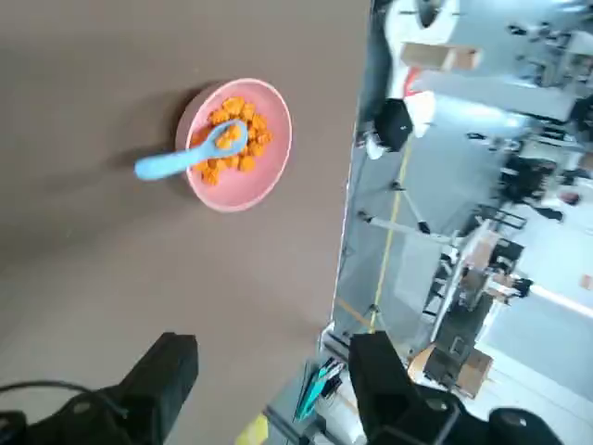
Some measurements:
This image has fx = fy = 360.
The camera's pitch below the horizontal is 33 deg.
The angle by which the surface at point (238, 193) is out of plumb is 21 deg.
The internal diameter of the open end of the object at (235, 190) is 128 mm.
